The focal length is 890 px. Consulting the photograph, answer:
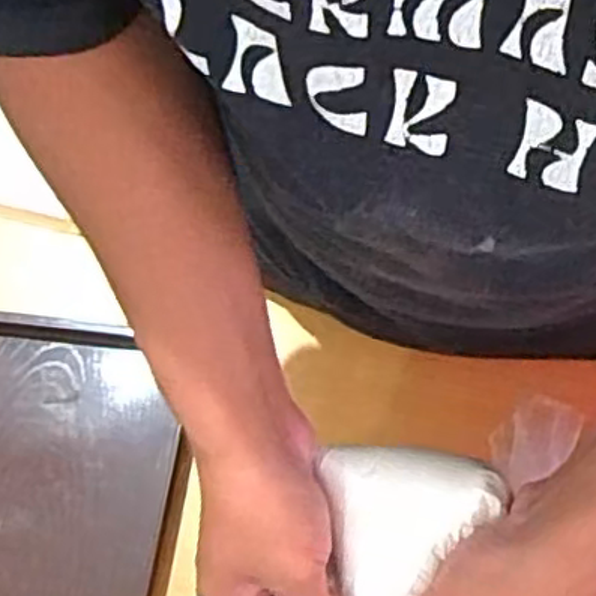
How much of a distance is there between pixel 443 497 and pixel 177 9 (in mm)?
248

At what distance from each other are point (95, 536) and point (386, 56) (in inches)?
17.63

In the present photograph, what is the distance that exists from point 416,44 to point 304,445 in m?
0.224

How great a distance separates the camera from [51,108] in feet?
1.270

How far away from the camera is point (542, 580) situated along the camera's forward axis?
366 millimetres

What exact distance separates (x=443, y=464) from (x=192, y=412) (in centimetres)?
12.3

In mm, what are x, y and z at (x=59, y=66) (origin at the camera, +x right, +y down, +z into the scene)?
(-99, -96, 382)

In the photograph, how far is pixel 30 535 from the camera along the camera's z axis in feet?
2.057

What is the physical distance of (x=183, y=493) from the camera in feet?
2.050

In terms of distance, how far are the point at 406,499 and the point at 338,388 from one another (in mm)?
226

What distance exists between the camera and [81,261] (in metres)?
2.020

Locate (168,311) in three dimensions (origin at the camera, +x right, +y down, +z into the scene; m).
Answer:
(-0.057, 0.006, 0.400)

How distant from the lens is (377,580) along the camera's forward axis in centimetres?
42.1

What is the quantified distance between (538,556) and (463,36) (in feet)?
0.721

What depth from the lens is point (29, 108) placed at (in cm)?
39.3

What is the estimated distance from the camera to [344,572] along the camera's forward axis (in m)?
0.426

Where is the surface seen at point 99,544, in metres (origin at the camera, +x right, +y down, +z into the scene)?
(-0.135, 0.169, 0.613)

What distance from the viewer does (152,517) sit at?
61.2cm
